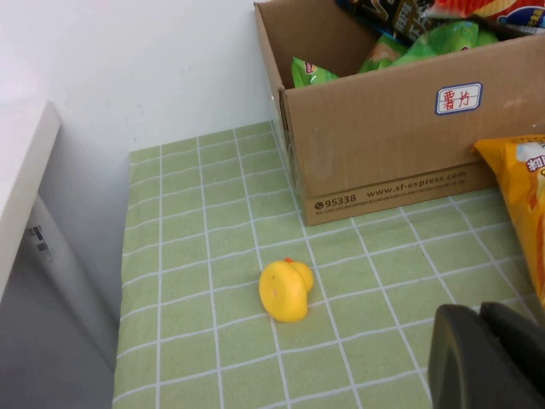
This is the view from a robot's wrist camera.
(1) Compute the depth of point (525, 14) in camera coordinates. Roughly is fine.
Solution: 416 millimetres
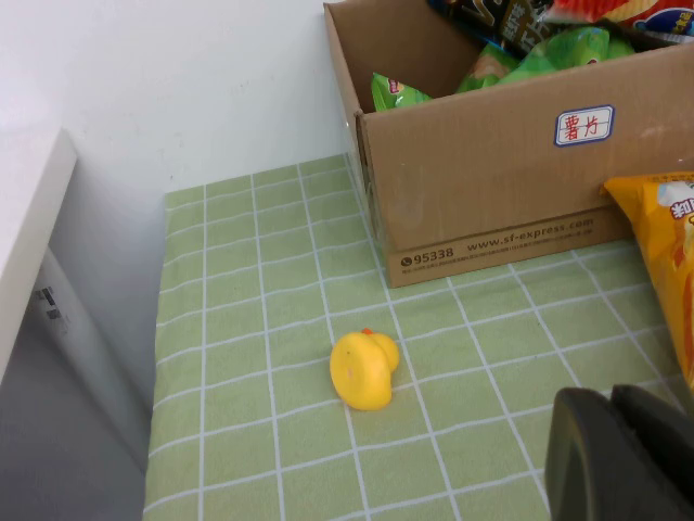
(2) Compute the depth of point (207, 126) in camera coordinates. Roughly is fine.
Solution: 626 millimetres
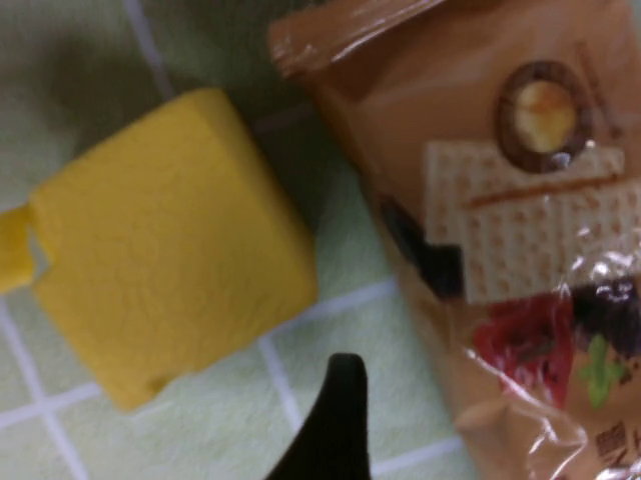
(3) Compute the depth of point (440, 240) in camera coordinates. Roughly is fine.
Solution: 100 millimetres
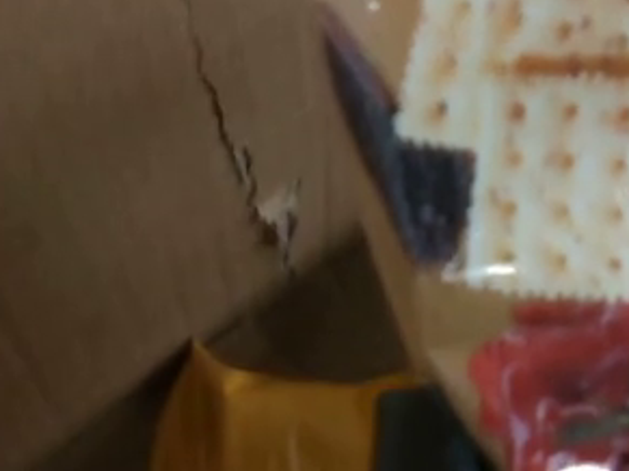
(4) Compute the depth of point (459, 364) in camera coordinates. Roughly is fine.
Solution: 93 millimetres
